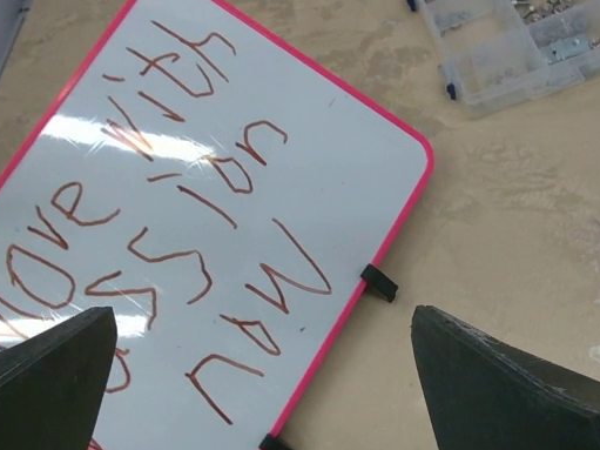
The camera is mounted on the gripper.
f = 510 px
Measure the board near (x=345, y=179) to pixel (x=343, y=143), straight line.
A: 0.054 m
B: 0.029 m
B
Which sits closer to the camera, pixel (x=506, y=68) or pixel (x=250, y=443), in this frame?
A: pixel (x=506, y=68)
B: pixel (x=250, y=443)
B
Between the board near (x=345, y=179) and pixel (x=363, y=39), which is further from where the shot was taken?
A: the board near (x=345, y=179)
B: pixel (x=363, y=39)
B
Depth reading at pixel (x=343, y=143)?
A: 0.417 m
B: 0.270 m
A
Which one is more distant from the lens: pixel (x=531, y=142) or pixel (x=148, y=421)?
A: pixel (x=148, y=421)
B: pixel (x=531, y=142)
B
